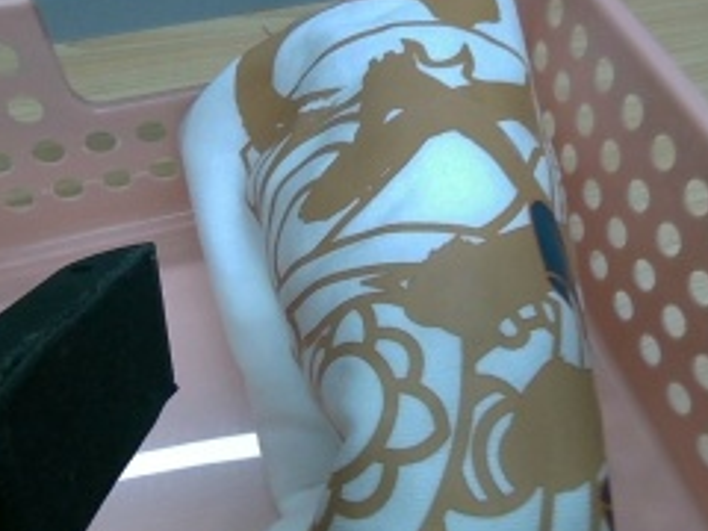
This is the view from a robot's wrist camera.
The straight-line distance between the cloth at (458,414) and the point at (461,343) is 0.5 inches.
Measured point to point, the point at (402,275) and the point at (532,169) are 1.7 inches apart.
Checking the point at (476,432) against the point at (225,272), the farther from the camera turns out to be the point at (225,272).
